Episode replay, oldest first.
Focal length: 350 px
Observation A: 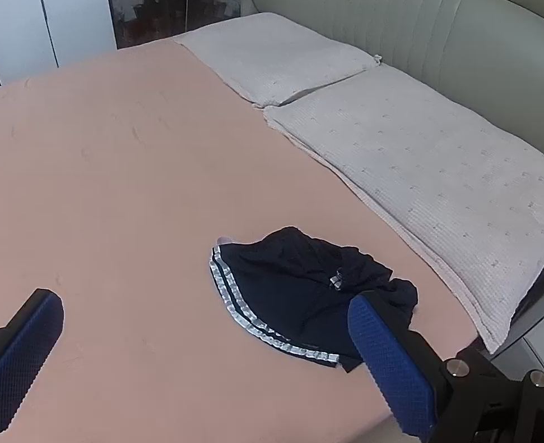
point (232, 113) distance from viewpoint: 790 mm
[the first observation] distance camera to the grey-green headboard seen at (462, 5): 603 mm
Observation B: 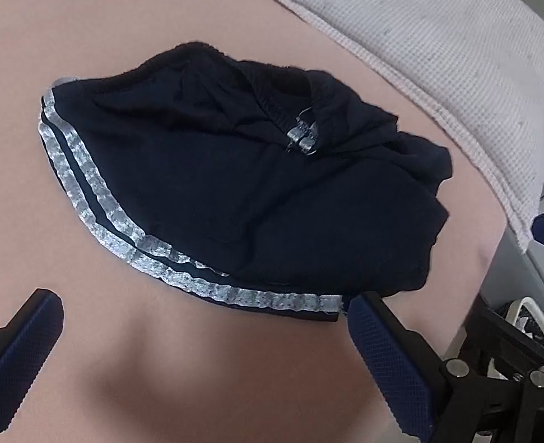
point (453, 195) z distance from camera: 275 mm
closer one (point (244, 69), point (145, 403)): Point (145, 403)
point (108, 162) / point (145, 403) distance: 145 mm
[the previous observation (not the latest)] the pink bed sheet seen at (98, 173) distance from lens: 618 mm
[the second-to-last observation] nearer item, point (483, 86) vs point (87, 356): Point (87, 356)
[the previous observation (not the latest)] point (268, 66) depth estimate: 868 mm
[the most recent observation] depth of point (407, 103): 311 mm
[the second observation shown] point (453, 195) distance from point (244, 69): 205 mm
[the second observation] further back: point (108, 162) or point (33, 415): Point (108, 162)
